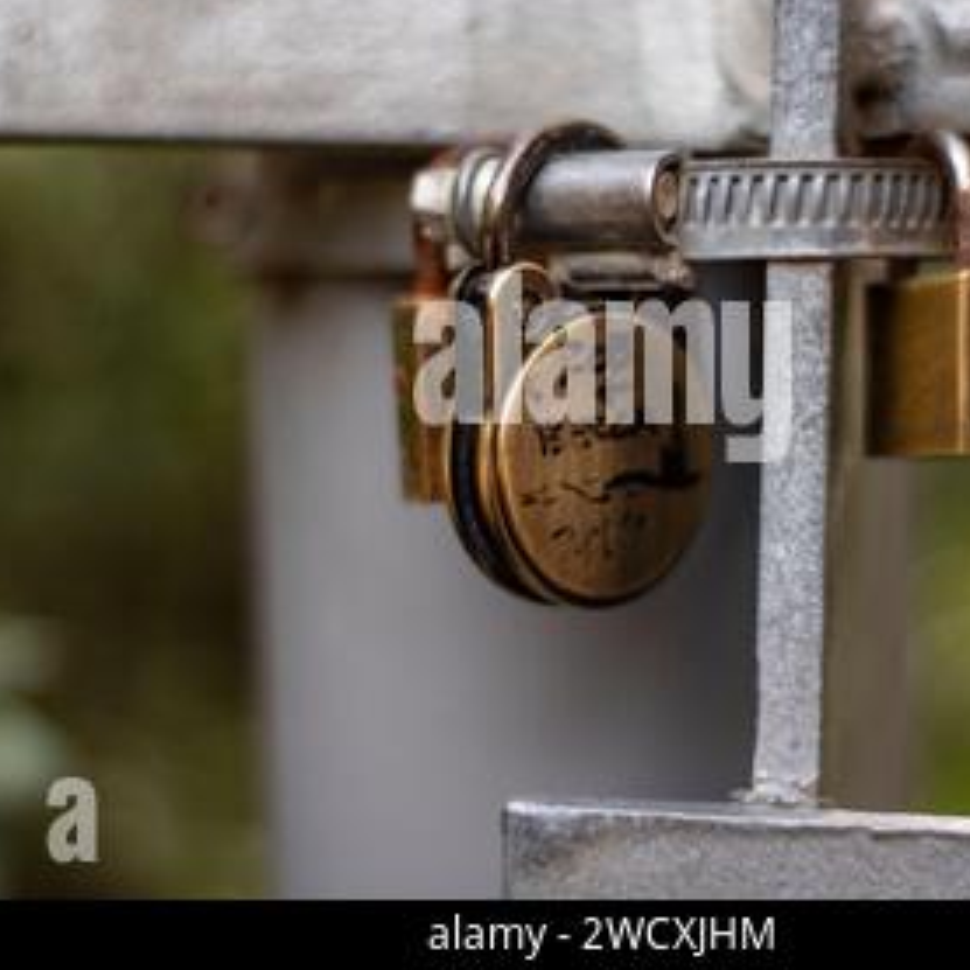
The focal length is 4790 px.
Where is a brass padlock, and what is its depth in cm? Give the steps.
Pixel: (537, 379)
Edge pixels: (509, 148), (593, 607)
Size in the image = √((593 − 509)² + (607 − 148)²) = 467 px
Real size ≈ 5.5 cm
Distance from the camera = focal length × real size ÷ size in the image = 4790 × 5.5 ÷ 467 = 56.4 cm
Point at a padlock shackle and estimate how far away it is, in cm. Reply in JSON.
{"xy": [961, 194], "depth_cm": 56.4}
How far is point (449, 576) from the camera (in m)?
0.630
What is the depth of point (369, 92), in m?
0.594
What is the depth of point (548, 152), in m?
0.573
